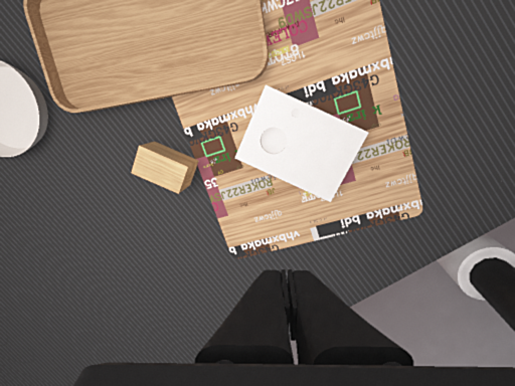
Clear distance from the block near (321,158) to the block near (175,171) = 65 millimeters
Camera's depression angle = 72°
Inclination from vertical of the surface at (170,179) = 90°
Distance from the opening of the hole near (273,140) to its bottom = 10 millimeters
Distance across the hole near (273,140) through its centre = 38 millimeters
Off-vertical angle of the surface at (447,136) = 90°
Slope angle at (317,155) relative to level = 0°
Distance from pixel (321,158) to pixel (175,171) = 211 millimeters
